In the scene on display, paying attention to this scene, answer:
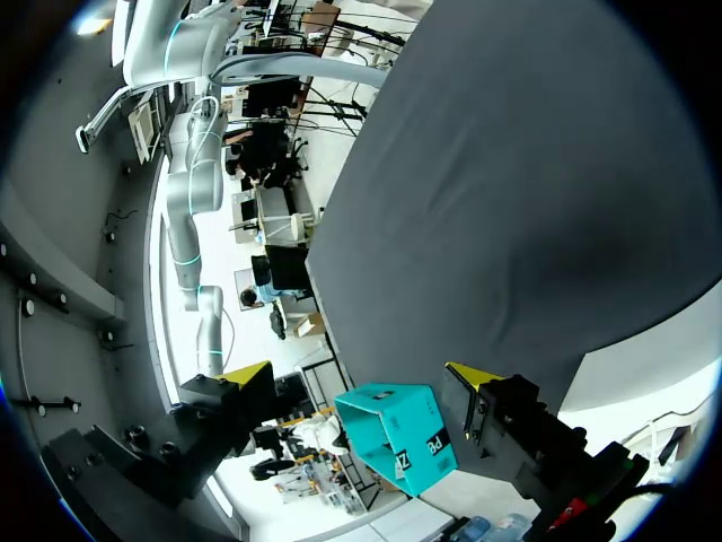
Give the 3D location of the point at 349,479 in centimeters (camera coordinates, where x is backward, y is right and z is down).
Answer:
(-225.2, -13.0, 261.9)

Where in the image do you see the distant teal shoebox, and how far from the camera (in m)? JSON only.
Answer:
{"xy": [401, 435], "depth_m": 0.460}

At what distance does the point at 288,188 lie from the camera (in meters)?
4.118

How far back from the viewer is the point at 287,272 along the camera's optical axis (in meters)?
2.116

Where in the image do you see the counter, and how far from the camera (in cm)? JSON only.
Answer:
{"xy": [530, 203], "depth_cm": 25.9}

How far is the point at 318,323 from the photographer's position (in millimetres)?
2756

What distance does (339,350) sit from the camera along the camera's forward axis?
109.8 cm

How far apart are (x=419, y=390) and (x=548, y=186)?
0.519 metres

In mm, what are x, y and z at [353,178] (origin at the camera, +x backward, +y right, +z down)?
(-661, -16, -287)

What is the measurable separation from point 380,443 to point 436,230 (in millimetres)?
842

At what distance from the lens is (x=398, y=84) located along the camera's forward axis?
39.9 centimetres

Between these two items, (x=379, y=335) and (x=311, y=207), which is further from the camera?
(x=311, y=207)

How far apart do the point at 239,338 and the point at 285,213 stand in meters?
2.216

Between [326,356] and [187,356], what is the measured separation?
81.10 inches

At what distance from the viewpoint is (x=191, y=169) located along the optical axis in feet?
1.583

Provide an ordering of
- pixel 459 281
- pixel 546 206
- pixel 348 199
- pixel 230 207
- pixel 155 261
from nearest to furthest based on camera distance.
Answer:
pixel 546 206
pixel 459 281
pixel 348 199
pixel 155 261
pixel 230 207

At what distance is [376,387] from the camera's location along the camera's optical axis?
73.5cm

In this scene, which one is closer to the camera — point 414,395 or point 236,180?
point 414,395

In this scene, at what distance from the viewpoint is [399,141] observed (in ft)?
1.504
